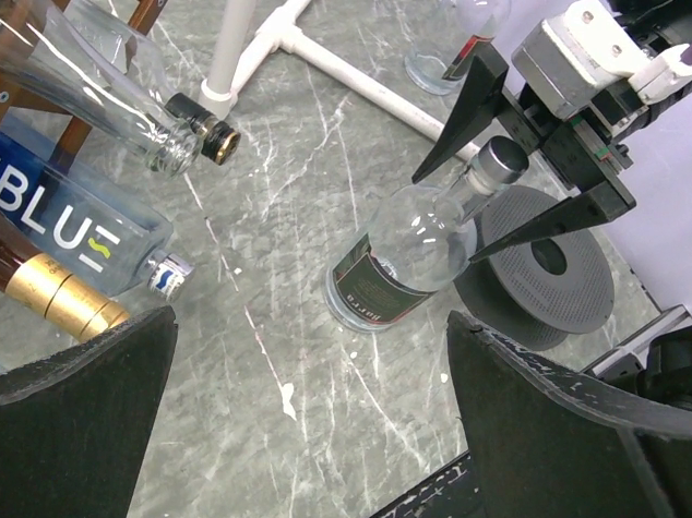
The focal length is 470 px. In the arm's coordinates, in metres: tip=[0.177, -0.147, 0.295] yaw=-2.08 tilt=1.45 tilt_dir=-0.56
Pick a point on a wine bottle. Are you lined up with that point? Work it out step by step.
Wine bottle: pixel (413, 248)
Spot straight below the gripper: (179, 457)
Gap right in the picture ≈ 0.137 m
Gap up in the picture ≈ 0.147 m
Picture right, in the arm's axes = (cos(yaw), sin(yaw)) = (cos(-2.08), sin(-2.08)) = (-0.487, -0.873)
Picture up, in the arm's axes = (-sin(yaw), cos(yaw)) = (0.873, -0.487)
Move = gap right · picture right + gap up · picture up = 0.137 · (-0.487, -0.873) + 0.147 · (0.873, -0.487) = (0.062, -0.191) m
New position = tip + move = (0.177, -0.147) + (0.062, -0.191) = (0.239, -0.338) m
Length of the move = √(0.062² + (-0.191)²) = 0.201 m
Lined up (within 0.02 m)? 0.201 ≥ 0.02, so no
